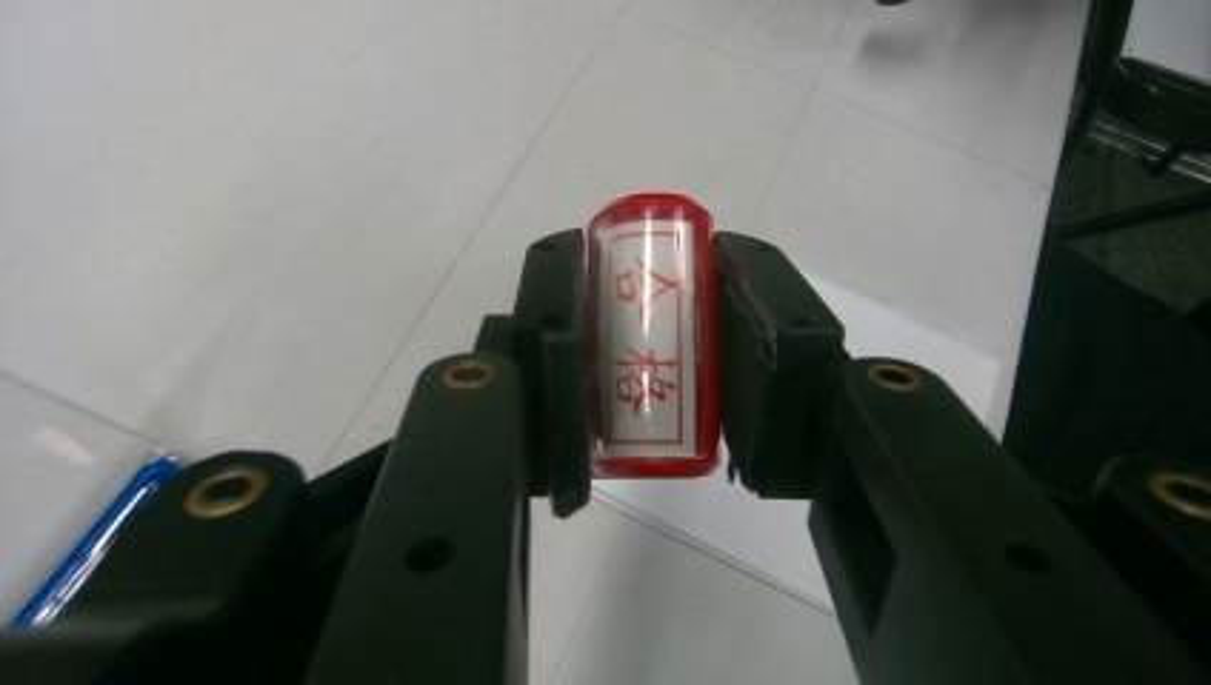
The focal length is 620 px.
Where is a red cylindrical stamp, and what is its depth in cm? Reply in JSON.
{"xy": [652, 338], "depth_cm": 10.3}
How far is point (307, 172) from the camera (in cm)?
23.2
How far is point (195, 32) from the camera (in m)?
0.252
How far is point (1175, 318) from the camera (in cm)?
36.8
